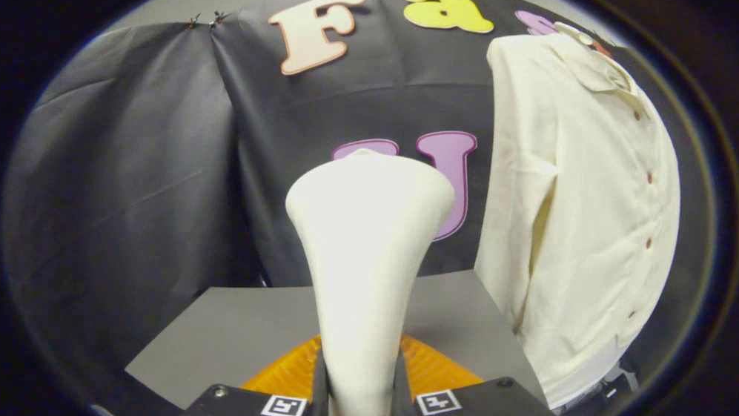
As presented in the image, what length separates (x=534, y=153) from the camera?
0.556ft

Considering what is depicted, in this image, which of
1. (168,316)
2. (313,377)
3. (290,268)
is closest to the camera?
(313,377)

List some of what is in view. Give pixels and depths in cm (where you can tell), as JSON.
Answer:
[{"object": "grey table", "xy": [239, 329], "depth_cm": 27.0}, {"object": "steamer", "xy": [368, 270], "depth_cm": 10.5}, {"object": "cream shirt", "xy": [585, 204]}]

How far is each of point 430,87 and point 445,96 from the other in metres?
0.040

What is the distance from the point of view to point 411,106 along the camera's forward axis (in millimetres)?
465

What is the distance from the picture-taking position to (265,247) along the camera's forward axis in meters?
0.548

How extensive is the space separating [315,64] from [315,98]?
0.099m

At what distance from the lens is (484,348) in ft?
0.642

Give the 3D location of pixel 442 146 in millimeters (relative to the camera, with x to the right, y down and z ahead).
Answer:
(153, -152, 486)

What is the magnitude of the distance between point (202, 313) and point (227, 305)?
0.175ft

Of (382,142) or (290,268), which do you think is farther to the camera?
(290,268)

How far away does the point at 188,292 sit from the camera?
0.378 metres

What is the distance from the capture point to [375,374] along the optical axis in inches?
3.44

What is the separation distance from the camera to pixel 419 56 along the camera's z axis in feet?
1.397

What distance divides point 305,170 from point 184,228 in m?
0.301

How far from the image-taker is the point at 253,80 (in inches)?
18.05

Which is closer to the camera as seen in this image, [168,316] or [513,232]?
[513,232]

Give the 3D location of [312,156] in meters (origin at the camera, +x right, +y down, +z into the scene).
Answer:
(-0.124, -0.132, 0.518)
